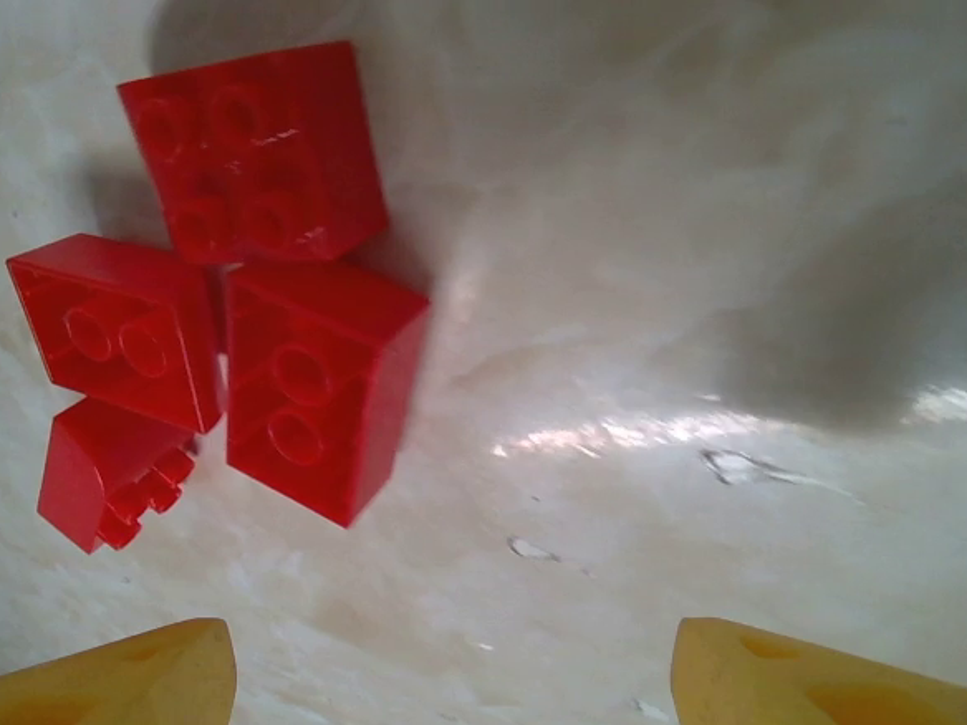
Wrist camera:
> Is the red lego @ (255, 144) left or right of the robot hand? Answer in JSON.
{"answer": "left"}
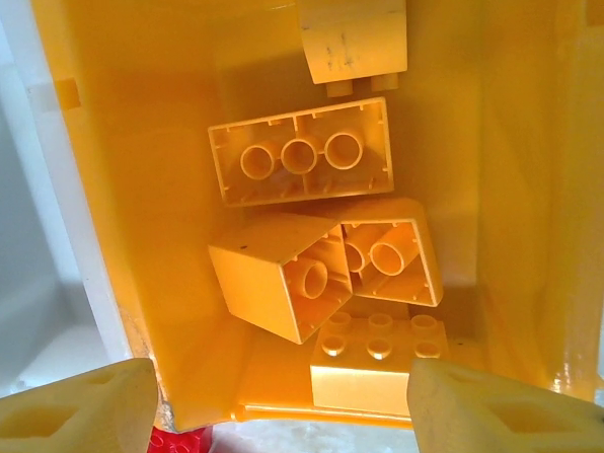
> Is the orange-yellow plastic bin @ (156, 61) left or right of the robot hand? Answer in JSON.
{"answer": "left"}
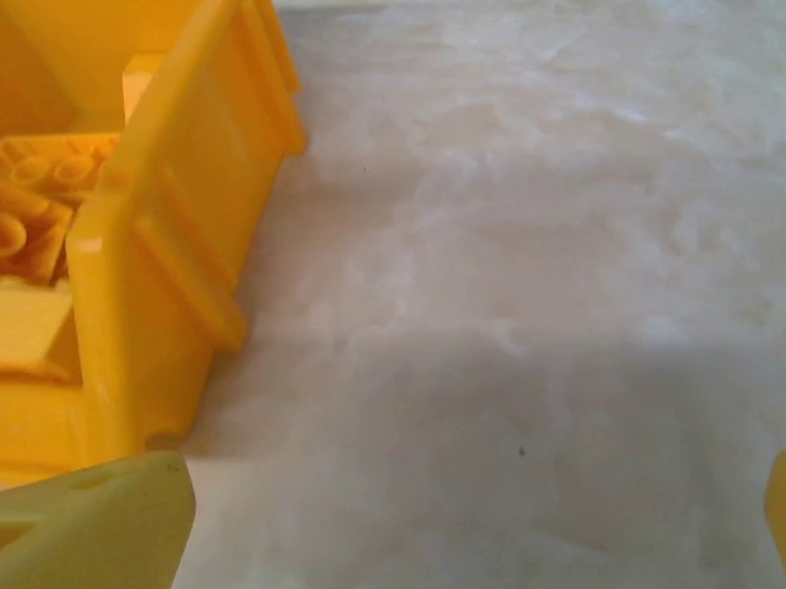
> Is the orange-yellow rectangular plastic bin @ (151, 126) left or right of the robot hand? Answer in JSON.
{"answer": "left"}
